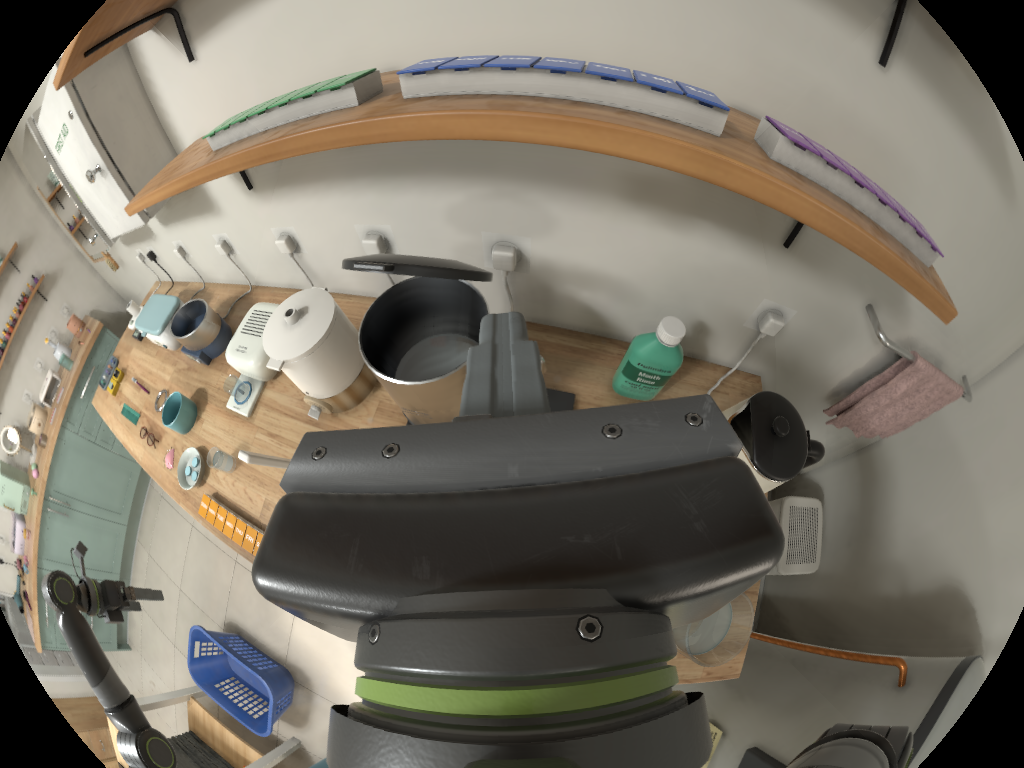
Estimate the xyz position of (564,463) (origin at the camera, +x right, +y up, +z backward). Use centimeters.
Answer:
(1.1, -1.6, -6.6)

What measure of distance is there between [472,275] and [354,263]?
0.341 feet

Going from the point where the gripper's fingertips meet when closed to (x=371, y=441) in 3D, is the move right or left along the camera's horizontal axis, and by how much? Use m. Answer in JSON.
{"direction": "left", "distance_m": 0.031}

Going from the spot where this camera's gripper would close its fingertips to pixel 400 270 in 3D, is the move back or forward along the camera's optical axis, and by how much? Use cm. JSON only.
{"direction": "forward", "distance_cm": 9.3}

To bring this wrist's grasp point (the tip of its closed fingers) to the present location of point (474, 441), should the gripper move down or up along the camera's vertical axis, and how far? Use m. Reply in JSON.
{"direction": "down", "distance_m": 0.039}

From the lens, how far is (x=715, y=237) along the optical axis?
0.37m

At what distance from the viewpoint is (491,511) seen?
0.06m

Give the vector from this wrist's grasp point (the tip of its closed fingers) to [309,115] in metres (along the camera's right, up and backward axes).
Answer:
(-0.169, 0.203, -0.023)

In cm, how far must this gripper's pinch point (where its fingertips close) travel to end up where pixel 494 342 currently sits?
3.1

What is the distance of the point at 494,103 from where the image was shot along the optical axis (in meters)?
0.16

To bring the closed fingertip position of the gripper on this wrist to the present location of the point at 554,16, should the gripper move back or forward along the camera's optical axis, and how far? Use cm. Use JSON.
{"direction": "forward", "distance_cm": 2.1}

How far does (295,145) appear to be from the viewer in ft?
0.58

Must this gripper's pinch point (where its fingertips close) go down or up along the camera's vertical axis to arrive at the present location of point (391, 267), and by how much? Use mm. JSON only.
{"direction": "up", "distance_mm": 68}

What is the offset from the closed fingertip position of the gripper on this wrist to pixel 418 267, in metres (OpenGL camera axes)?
(-0.073, 0.070, -0.096)

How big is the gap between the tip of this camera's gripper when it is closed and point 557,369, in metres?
0.45

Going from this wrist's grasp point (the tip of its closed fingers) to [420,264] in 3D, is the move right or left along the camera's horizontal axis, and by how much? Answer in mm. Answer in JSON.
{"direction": "left", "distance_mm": 72}

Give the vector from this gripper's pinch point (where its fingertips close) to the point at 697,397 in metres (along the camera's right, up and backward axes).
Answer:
(0.051, -0.029, 0.085)

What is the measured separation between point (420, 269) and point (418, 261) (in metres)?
0.02

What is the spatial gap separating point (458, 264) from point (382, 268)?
80mm

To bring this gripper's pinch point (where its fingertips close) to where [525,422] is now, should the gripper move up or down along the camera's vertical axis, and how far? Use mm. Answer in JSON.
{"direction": "down", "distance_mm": 35}
